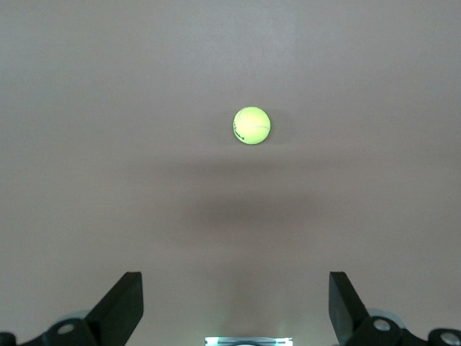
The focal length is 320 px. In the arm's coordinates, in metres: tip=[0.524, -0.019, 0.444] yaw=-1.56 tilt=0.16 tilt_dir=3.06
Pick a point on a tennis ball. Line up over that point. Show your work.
Tennis ball: at (251, 124)
Going straight down, the gripper lands at: (253, 136)
Gap right in the picture ≈ -0.003 m
Gap up in the picture ≈ 0.021 m
Picture right, in the arm's axes = (cos(yaw), sin(yaw)) = (cos(-1.56), sin(-1.56)) = (0.011, -1.000)
Picture up, in the arm's axes = (-sin(yaw), cos(yaw)) = (1.000, 0.011)
Move = gap right × picture right + gap up × picture up = -0.003 × (0.011, -1.000) + 0.021 × (1.000, 0.011) = (0.021, 0.003) m
New position = tip + move = (0.524, -0.019) + (0.021, 0.003) = (0.545, -0.016) m
Length of the move = √(0.021² + 0.003²) = 0.021 m
Lined up before moving (within 0.02 m)? 0.021 ≥ 0.02, so no
